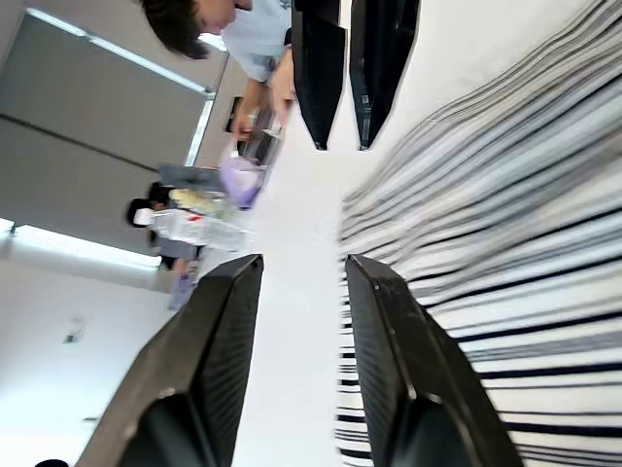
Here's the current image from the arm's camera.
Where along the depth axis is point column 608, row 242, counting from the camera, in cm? 11.3 centimetres
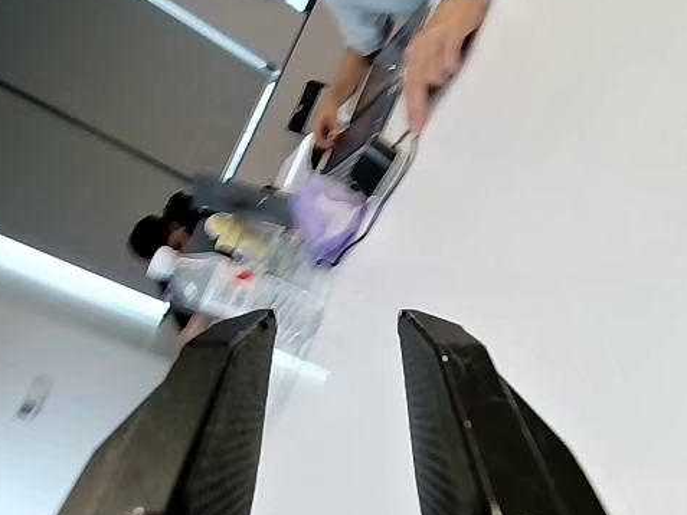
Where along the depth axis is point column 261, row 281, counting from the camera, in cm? 51.9 centimetres
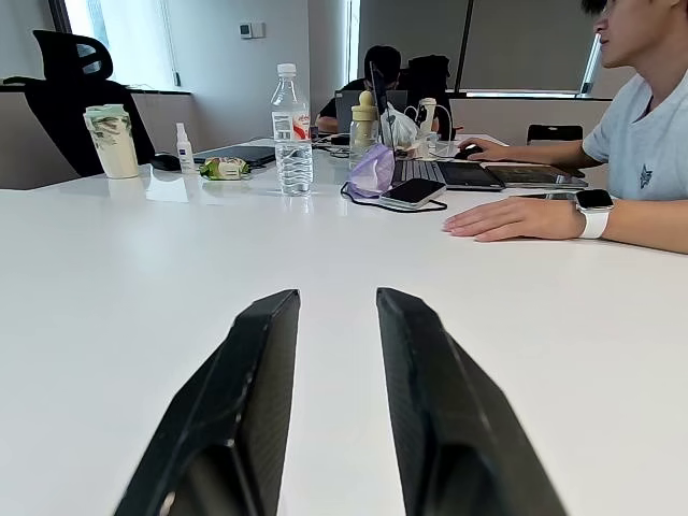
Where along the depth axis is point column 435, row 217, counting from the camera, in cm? 52.3 centimetres
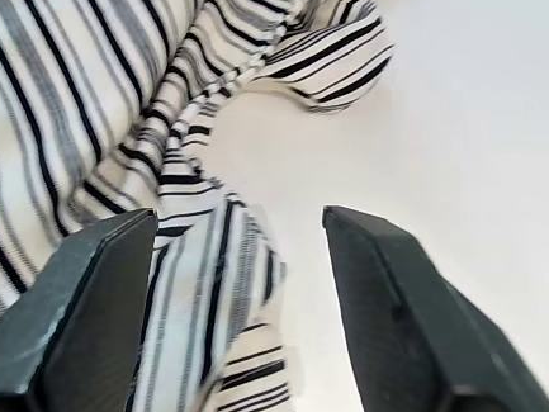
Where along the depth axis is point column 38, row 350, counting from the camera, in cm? 5.3 centimetres
